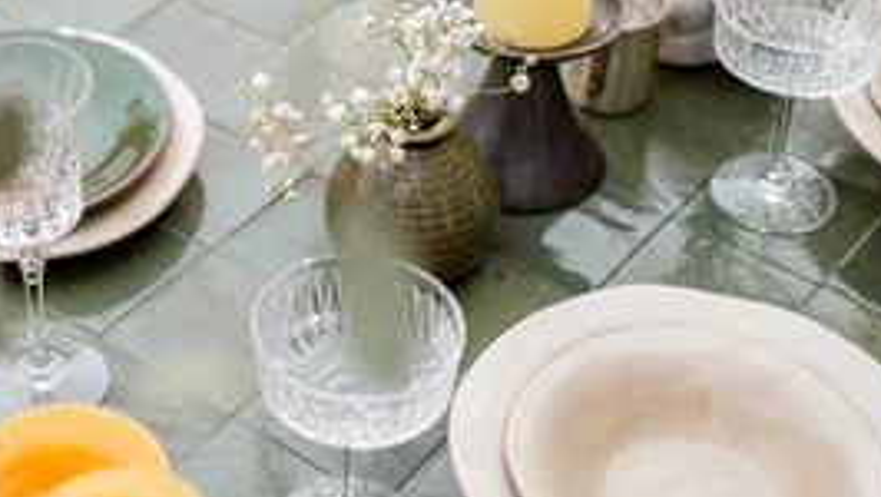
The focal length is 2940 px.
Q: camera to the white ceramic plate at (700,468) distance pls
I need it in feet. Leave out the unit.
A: 5.0
